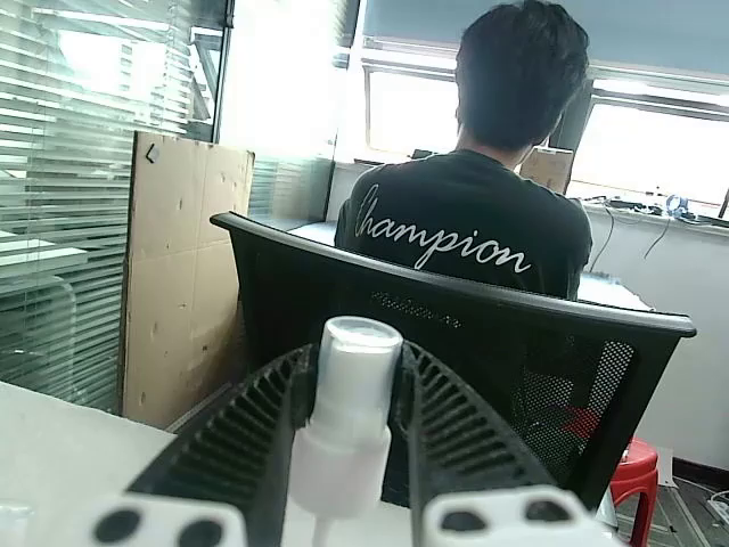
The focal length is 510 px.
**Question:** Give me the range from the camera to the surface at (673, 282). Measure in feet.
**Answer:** About 6.1 feet

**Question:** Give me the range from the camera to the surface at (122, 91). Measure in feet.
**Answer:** About 3.2 feet

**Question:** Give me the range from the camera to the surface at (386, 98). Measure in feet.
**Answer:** About 6.9 feet

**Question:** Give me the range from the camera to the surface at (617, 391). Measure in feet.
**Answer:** About 1.6 feet

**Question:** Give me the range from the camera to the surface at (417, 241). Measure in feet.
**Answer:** About 2.4 feet

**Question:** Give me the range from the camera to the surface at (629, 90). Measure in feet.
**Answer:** About 6.0 feet

